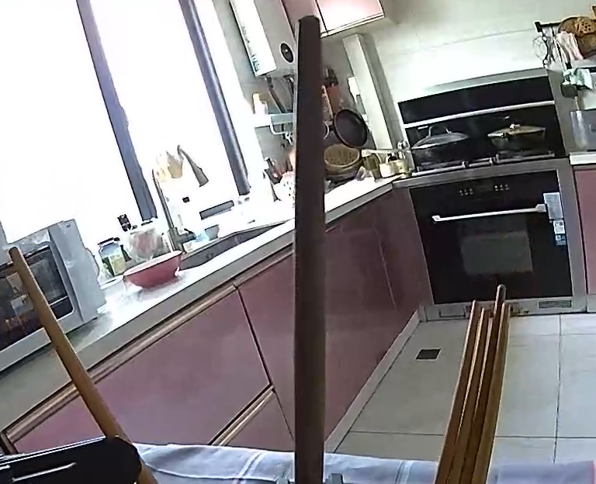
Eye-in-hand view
For this image, is the surface at <4, 115> less than 2m away from the camera?
a: Yes
b: No
Answer:
a
Can you tell how far the surface at <400, 345> is from the camera?
a: 3.51m
b: 2.27m
Answer:
b
Taking depth into account, what's the distance between the surface at <60, 429> and the surface at <413, 74>?
a: 4.13m
b: 2.69m
Answer:
b
the camera and the surface at <85, 188> more than 3m apart?
a: Yes
b: No
Answer:
b
Report the depth value at the surface at <17, 344>.
a: 1.60m
b: 0.89m
Answer:
b
I'd like to know how much farther the surface at <167, 342> is than the surface at <60, 429> from where the camera is.
a: 0.28m
b: 0.09m
c: 0.19m
d: 0.13m
Answer:
a
Find the distance between the surface at <413, 74> and the camera.
a: 1.26m
b: 6.07m
c: 2.76m
Answer:
c
